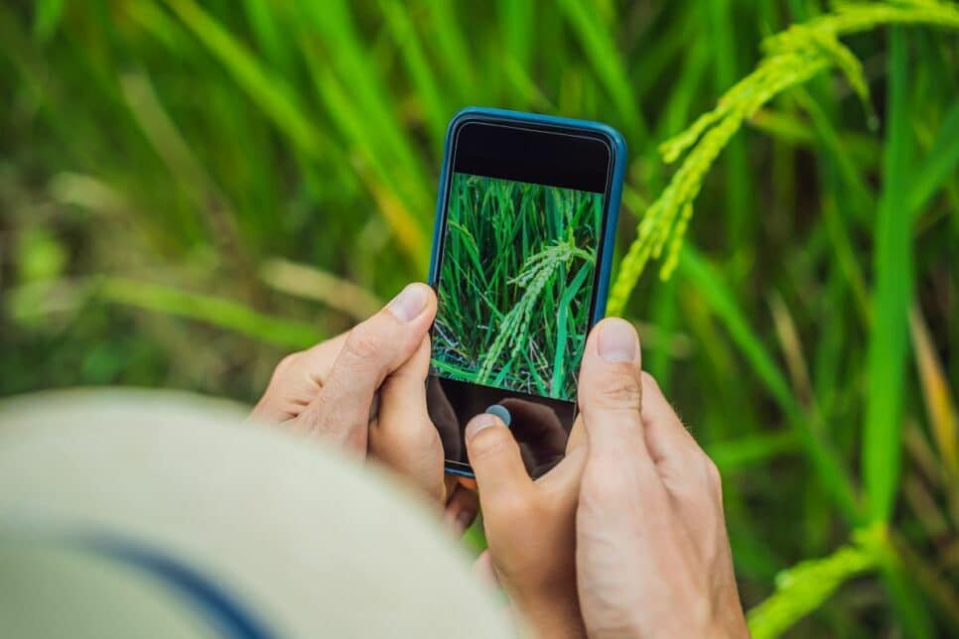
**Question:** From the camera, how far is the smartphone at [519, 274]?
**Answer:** About 57.3 cm.

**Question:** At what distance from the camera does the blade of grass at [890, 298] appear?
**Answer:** About 60.3 cm.

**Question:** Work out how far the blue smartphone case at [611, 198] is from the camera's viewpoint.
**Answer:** About 56.1 cm.

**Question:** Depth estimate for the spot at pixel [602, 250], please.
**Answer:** About 55.9 cm.

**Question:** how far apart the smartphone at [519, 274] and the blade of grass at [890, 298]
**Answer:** About 15.2 cm.

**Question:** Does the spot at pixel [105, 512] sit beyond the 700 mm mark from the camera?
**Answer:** No.

